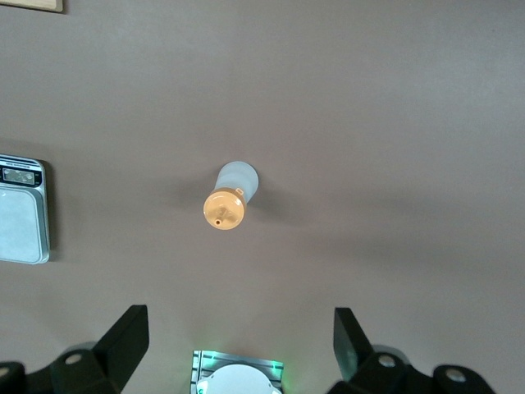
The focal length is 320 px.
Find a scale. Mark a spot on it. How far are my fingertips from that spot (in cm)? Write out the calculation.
Where the fingertips would meet: pixel (243, 314), depth ≈ 16.4 cm
Scale: pixel (25, 229), depth ≈ 56.6 cm
Forward = object depth - fingertip depth = 56.6 - 16.4 = 40.2 cm
Right of the fingertips ≈ -42.1 cm
Down from the fingertips ≈ -0.4 cm
Straight-line distance = √(forward² + right² + down²) = √(40.2² + (-42.1)² + (-0.4)²) = 58.2 cm
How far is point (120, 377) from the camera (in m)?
0.123
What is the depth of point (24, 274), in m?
0.639
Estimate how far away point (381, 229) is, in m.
0.574
